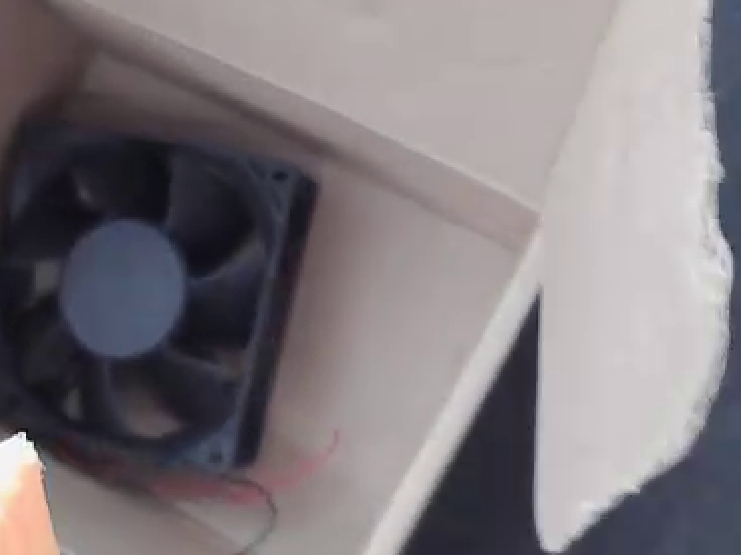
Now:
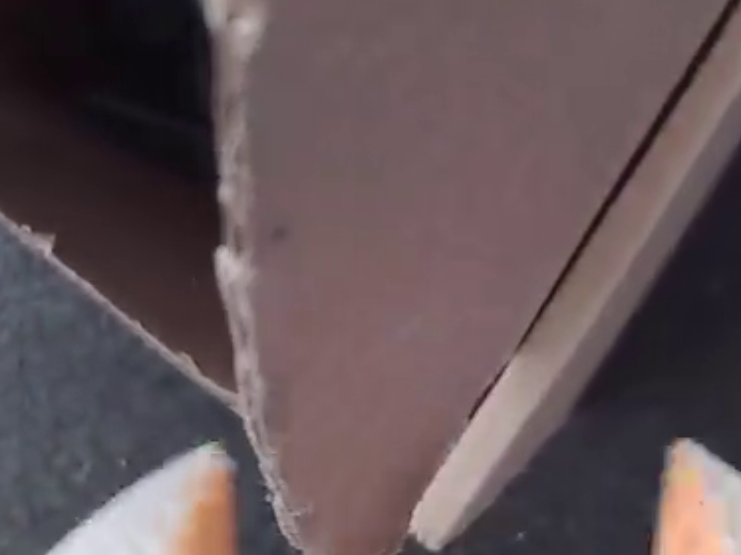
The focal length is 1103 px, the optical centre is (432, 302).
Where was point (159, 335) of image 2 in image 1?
out of view
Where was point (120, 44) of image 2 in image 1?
[32, 378]
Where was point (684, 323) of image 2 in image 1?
[442, 549]
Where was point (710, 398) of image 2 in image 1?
out of view
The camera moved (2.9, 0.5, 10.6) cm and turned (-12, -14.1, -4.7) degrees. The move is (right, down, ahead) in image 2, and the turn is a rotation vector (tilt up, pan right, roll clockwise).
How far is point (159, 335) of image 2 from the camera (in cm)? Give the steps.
Match in image 1: out of view, so can't triangulate
Depth ≈ 16.0 cm
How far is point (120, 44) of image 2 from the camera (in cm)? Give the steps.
Match in image 1: (32, 378)
Lens distortion: too large to triangulate
Depth ≈ 23.3 cm
